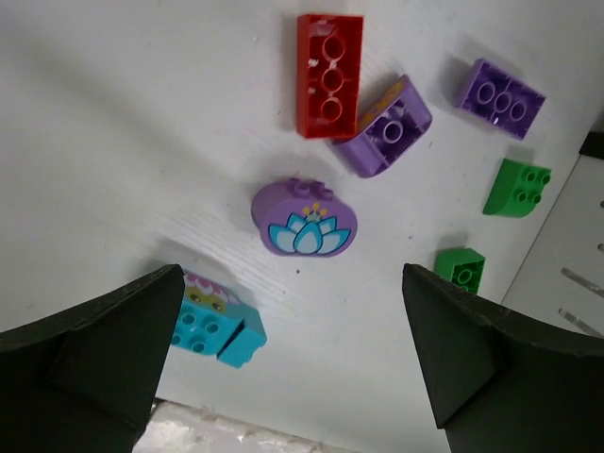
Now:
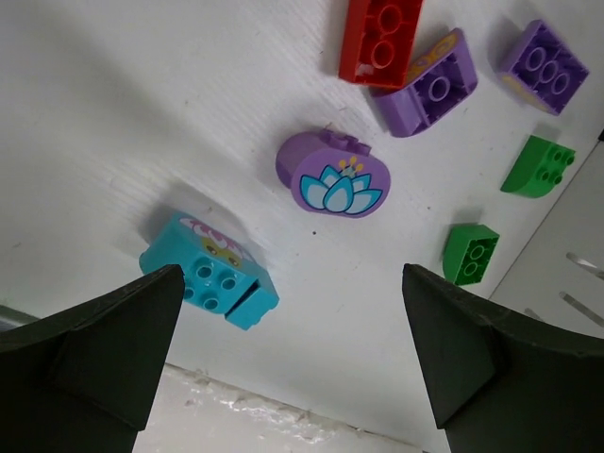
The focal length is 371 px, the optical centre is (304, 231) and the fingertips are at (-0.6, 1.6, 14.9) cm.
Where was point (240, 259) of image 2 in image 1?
[225, 302]
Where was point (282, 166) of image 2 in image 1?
[255, 216]
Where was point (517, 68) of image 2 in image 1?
[471, 102]
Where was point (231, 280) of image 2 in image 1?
[214, 325]
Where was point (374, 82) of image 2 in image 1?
[327, 135]
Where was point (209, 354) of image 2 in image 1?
[212, 392]
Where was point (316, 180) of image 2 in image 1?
[284, 227]
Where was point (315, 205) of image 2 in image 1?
[286, 249]
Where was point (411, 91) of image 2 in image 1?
[364, 137]
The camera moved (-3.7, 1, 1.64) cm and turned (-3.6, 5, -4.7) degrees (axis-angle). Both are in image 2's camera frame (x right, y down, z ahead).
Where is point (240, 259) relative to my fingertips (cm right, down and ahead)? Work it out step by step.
In image 1: (225, 302)
Lens distortion: small
Corrected for the turn = (225, 302) rotated by (3.6, -5, 4.7) degrees = (187, 271)
Parallax in x = 187 - 240 = -53 px
Pixels from centre = 187 - 304 = -117 px
Depth = (focal length * move right - pixels from centre * move ahead) / parallax = (371 * (-3.7) - (-117) * 1.64) / (-53) = (-1372.7 - (-191.88)) / (-53) = -1180.82 / (-53) = 22.3 cm
Right of the camera = (x - centre x) * depth / focal length = (240 - 304) * 22.3 / 371 = -3.8 cm
Down from the camera = (y - centre y) * depth / focal length = (259 - 231) * 22.3 / 371 = 1.7 cm
Offset = (right, down, depth) - fingertips = (-3.8, 1.7, 22.3) - (-0.6, 1.6, 14.9) = (-3.2, 0.1, 7.4) cm
Between the fingers? no
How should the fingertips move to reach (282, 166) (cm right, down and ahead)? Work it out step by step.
In image 1: (255, 216)
Lens distortion: small
Corrected for the turn = (255, 216) rotated by (3.6, -5, 4.7) degrees = (224, 187)
Parallax in x = 224 - 282 = -58 px
Pixels from centre = 224 - 304 = -80 px
Depth = (focal length * move right - pixels from centre * move ahead) / parallax = (371 * (-3.7) - (-80) * 1.64) / (-58) = (-1372.7 - (-131.2)) / (-58) = -1241.5 / (-58) = 21.4 cm
Right of the camera = (x - centre x) * depth / focal length = (282 - 304) * 21.4 / 371 = -1.3 cm
Down from the camera = (y - centre y) * depth / focal length = (166 - 231) * 21.4 / 371 = -3.7 cm
Offset = (right, down, depth) - fingertips = (-1.3, -3.7, 21.4) - (-0.6, 1.6, 14.9) = (-0.7, -5.3, 6.5) cm
Between the fingers? no
